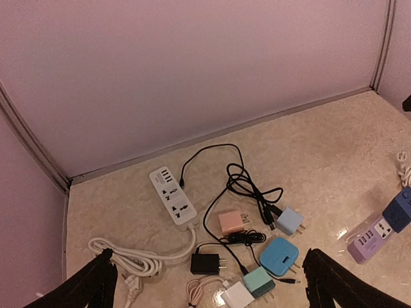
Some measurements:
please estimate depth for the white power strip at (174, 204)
45.3 centimetres.
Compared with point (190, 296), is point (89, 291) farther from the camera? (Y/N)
N.
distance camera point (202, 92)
55.8 centimetres.
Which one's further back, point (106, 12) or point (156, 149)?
Point (156, 149).
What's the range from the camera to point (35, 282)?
31.9 centimetres.
